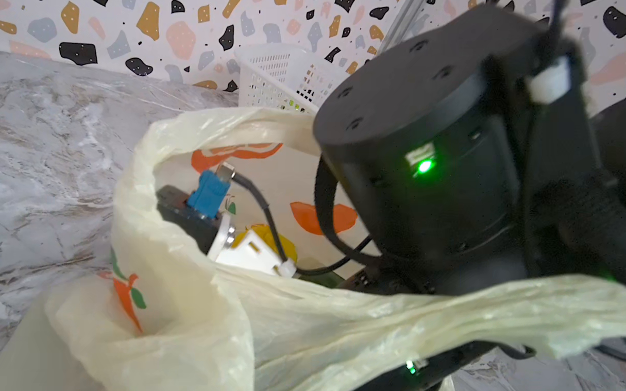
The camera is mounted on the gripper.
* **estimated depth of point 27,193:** 11.4 inches.
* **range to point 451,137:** 4.5 inches.
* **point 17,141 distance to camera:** 13.0 inches.
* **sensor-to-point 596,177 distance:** 5.2 inches.
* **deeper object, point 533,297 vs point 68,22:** Point 68,22.
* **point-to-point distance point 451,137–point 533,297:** 2.0 inches.
